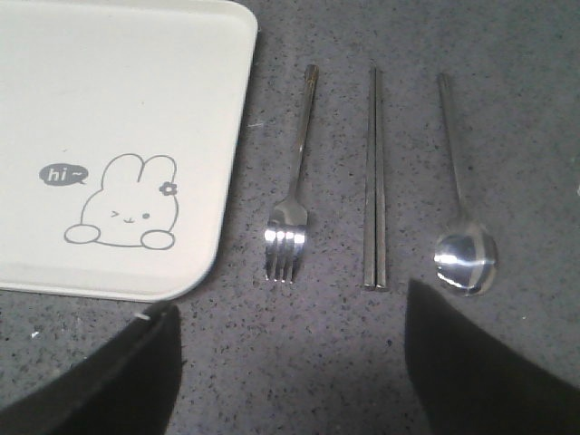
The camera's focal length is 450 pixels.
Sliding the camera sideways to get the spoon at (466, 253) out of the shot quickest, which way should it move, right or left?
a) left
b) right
a)
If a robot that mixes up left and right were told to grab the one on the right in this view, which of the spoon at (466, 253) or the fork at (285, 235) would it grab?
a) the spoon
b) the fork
b)
